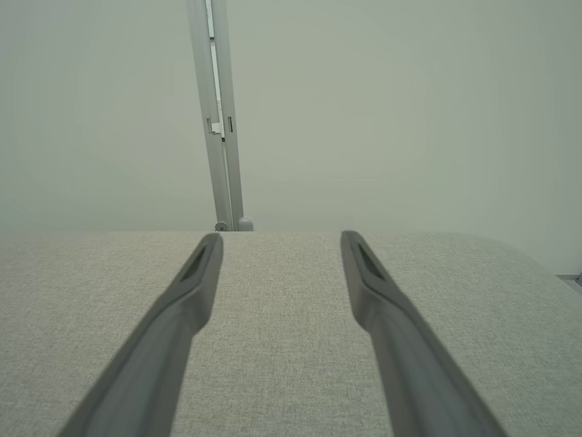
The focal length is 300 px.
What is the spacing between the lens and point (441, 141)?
0.697 m

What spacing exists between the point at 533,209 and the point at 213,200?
79.5 centimetres

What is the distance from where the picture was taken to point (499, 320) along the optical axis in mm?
298

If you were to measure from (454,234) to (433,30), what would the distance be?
0.416m

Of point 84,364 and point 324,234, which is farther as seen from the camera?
point 324,234

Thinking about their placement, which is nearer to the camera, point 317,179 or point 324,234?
point 324,234

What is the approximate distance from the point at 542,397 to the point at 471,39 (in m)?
0.645

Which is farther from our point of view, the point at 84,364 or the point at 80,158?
the point at 80,158

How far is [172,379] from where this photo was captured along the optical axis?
0.065 m

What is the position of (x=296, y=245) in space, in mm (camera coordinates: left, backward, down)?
(-8, -430, 39)

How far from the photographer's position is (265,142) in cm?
70.7

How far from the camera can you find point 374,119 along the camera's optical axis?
67.8 cm

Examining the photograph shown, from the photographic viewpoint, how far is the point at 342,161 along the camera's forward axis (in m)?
0.722

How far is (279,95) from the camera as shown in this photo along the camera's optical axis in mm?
661

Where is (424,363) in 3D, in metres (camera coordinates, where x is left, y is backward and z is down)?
(-0.029, -0.066, 0.031)

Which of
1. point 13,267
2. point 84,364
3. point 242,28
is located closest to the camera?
point 84,364

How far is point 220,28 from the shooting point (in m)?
0.608

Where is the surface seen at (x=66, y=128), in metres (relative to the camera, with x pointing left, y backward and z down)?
(0.549, -0.686, -0.219)

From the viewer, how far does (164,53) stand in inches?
24.33

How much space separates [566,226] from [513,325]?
68.8cm

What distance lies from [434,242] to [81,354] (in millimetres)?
448

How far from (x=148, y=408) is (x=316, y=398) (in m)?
0.197

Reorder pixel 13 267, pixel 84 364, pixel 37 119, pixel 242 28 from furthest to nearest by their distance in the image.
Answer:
pixel 37 119, pixel 242 28, pixel 13 267, pixel 84 364
